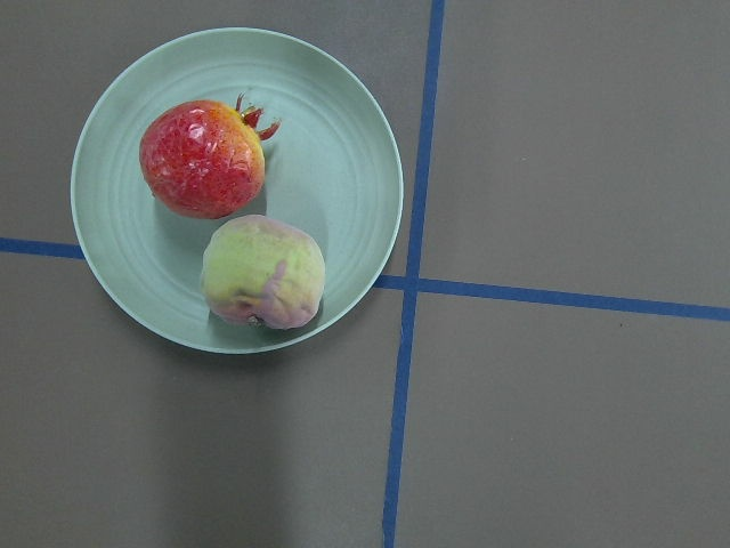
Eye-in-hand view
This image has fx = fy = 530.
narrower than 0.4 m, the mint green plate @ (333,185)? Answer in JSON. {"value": true}
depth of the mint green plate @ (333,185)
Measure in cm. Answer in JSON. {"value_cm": 39.0}
